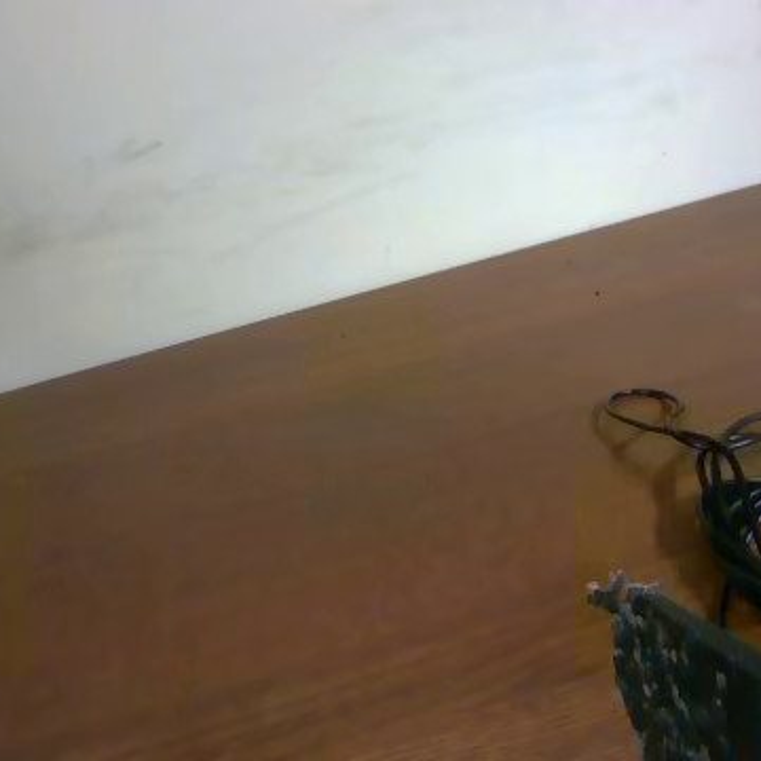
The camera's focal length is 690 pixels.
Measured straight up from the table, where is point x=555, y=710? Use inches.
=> Its height is 0 inches.
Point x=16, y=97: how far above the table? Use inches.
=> It's 9 inches up.
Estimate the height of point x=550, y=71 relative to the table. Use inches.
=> It's 6 inches up.
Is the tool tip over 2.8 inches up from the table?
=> yes
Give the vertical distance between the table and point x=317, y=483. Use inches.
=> It's 0 inches up.
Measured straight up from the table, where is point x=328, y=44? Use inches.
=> Its height is 8 inches.
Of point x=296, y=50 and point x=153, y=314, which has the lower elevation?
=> Point x=153, y=314 is lower.
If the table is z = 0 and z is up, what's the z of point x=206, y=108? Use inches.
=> It's 7 inches up.
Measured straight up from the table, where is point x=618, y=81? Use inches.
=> It's 5 inches up.
